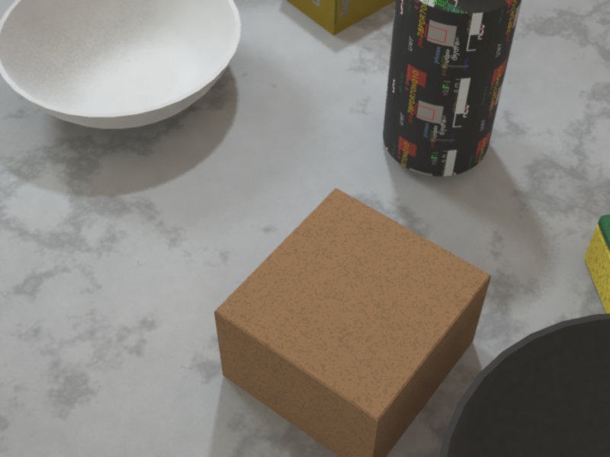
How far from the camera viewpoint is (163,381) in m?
0.460

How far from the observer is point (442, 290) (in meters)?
0.422

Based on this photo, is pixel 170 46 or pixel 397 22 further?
pixel 170 46

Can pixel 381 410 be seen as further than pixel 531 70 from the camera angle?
No

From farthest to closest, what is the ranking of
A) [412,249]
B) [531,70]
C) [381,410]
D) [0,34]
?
1. [531,70]
2. [0,34]
3. [412,249]
4. [381,410]

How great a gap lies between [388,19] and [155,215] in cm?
22.8

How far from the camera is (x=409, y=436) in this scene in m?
0.442

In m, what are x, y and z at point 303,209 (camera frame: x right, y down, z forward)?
(-0.001, -0.011, 0.530)

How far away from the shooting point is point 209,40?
0.596m

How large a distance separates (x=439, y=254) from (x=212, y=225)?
0.481 ft

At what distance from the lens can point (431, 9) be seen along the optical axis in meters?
0.450

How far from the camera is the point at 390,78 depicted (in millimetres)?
513

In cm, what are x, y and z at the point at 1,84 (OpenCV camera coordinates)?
(-19.8, -9.3, 59.6)

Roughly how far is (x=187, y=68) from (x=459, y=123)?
0.633ft

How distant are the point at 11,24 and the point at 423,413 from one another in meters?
0.349

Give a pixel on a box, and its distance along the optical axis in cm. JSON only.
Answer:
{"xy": [350, 326], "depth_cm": 41.0}

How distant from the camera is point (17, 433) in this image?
0.442 meters

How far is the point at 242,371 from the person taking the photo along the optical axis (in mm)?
441
